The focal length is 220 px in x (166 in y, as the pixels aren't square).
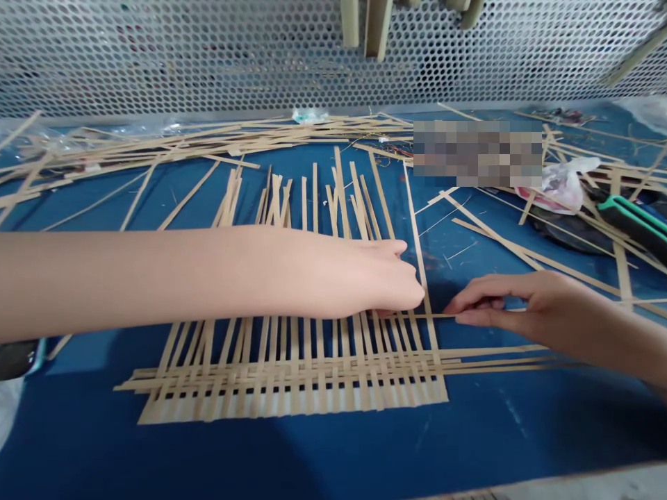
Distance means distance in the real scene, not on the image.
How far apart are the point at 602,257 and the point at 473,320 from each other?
190 millimetres

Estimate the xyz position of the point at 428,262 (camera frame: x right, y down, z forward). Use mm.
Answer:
(99, 18, 218)

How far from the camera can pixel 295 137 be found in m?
0.349

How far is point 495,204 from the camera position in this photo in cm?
25.6

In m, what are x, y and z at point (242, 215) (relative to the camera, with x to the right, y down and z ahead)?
(-0.107, -0.055, 0.270)

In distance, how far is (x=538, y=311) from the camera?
133mm

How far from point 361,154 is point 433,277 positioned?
0.268 metres

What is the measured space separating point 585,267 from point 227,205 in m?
0.386

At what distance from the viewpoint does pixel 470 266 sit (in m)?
0.213

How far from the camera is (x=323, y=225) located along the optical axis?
0.255 m

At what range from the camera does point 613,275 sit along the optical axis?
0.200 meters

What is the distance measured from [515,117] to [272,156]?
44.1cm

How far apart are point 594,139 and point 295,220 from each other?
0.509 metres

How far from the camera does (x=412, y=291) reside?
4.95 inches

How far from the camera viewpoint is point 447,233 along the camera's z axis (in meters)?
0.238

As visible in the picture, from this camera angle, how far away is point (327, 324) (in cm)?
18.9

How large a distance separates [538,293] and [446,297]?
6.8 cm

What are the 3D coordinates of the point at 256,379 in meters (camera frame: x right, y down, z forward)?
(-0.056, 0.128, 0.169)
